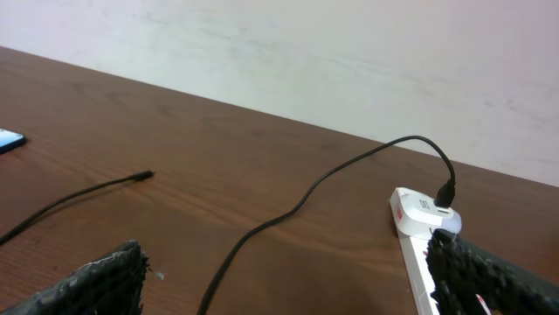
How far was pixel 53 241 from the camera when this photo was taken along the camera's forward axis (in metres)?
0.273

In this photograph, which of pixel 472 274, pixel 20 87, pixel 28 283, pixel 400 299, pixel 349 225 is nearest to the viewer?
pixel 472 274

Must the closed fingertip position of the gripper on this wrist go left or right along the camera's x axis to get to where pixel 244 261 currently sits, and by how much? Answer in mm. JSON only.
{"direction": "left", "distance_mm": 33}

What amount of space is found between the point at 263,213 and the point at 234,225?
4.3cm

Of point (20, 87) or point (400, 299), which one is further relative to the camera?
point (20, 87)

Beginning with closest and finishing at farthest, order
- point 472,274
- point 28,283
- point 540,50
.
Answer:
1. point 472,274
2. point 28,283
3. point 540,50

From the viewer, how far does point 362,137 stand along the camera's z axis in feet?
2.016

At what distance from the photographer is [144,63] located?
640mm

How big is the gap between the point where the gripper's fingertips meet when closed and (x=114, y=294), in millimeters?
48

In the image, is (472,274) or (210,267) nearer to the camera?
(472,274)

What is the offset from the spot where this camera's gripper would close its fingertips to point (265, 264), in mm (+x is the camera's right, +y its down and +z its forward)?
(-11, 78, 200)

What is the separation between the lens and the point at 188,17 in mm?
573

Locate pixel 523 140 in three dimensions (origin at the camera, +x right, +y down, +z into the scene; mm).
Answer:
(487, -31, 554)

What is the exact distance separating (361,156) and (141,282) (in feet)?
1.605

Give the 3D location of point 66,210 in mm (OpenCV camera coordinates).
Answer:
(-231, 60, 309)

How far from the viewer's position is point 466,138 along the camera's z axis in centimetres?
57.1

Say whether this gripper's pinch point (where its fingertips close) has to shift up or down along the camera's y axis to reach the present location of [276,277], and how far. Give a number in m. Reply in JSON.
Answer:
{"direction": "down", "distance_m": 0.087}

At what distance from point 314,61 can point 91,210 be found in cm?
44.8

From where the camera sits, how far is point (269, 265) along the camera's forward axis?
29.5 cm

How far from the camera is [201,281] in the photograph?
267 mm

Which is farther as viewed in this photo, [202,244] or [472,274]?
[202,244]

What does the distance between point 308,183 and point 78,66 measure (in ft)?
2.089

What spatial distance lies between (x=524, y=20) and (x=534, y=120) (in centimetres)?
18.9

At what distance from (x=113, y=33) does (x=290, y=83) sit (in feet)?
1.339

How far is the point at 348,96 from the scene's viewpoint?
57.9cm

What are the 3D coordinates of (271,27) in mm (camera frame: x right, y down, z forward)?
(-11, -249, 549)

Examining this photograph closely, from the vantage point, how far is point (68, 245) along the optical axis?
273 millimetres
